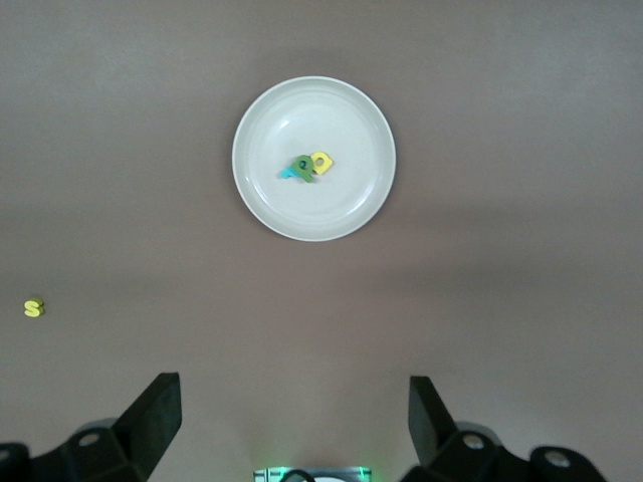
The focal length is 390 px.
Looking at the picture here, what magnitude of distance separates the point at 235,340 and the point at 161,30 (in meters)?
0.414

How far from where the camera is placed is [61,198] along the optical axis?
0.500 metres

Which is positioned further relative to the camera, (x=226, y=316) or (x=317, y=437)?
(x=317, y=437)

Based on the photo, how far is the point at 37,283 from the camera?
1.754 feet

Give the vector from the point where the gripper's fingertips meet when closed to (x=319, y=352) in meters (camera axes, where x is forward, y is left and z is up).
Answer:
(0.415, -0.005, -0.105)

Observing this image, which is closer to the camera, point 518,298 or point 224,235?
point 224,235

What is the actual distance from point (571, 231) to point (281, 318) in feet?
1.388

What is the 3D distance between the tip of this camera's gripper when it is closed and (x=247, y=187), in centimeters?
36.0

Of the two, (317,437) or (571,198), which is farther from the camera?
(317,437)

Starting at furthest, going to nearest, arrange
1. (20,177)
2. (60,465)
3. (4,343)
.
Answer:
(4,343), (20,177), (60,465)

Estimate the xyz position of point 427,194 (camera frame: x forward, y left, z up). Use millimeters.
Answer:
(513, -137, 64)

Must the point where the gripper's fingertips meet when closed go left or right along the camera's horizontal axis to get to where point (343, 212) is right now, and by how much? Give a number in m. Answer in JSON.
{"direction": "right", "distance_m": 0.036}

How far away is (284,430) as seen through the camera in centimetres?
61.9

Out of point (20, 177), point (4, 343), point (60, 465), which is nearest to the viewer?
point (60, 465)

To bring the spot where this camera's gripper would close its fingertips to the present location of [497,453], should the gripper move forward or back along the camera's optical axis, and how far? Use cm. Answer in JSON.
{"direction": "back", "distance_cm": 6.3}

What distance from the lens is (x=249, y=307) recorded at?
55.4 cm

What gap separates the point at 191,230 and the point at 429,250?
12.76 inches

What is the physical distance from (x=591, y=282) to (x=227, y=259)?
20.50 inches

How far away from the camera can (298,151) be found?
48.8cm

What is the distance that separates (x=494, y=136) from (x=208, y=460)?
0.656 m

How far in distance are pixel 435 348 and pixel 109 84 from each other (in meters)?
0.563

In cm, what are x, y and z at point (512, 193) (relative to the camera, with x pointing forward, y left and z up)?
(51.6, -25.2, 6.6)

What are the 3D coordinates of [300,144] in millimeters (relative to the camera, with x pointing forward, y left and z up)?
(486, 29, 123)

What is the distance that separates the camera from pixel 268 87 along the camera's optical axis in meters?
0.469

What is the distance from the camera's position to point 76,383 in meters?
0.583

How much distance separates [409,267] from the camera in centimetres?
54.3

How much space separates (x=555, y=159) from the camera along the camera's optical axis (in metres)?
0.504
